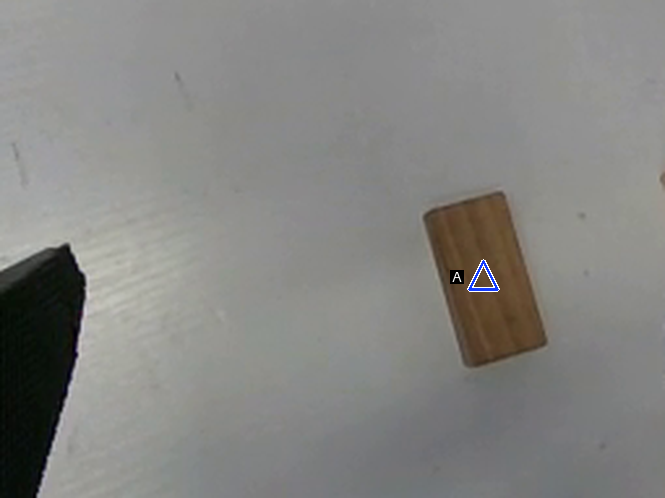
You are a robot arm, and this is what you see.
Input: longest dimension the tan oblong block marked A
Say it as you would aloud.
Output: Six centimetres
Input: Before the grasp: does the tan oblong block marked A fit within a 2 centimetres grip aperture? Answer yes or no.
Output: No
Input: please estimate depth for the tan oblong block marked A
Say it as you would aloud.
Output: Thirty-eight centimetres
